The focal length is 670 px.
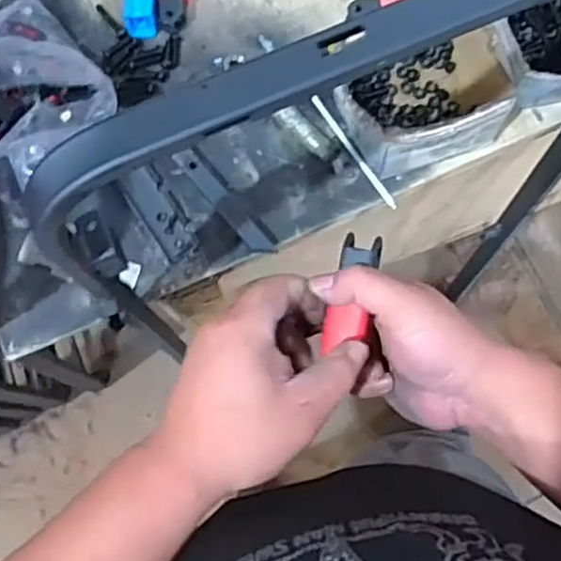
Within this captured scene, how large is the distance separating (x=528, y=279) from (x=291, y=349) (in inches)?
43.66

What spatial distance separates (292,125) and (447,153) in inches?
6.24

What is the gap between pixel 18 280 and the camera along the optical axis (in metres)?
0.654

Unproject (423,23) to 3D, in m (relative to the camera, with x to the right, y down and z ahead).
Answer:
(0.079, -0.141, 0.358)

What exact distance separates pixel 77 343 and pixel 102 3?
798 millimetres

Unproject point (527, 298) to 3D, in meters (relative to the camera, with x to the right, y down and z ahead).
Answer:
(0.518, 0.035, 1.425)

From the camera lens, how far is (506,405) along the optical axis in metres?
0.405

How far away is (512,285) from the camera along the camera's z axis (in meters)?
1.424

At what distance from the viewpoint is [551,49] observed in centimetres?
69.1

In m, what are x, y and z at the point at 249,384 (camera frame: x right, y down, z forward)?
(-0.017, 0.057, 0.377)

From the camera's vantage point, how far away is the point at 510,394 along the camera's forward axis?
1.325ft

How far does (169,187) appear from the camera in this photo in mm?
664

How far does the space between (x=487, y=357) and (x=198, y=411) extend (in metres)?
0.175

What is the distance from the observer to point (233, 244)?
0.657 meters

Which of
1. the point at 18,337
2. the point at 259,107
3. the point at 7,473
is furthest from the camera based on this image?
the point at 7,473

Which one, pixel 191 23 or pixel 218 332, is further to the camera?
pixel 191 23

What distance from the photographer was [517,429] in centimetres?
40.2

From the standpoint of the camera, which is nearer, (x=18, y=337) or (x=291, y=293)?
(x=291, y=293)

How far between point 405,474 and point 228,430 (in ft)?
0.471

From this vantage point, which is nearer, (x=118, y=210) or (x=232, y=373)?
(x=232, y=373)

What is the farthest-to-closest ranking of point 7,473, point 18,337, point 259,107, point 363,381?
point 7,473 → point 18,337 → point 363,381 → point 259,107

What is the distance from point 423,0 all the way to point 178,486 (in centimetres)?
29.3

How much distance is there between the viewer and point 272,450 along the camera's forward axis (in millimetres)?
370
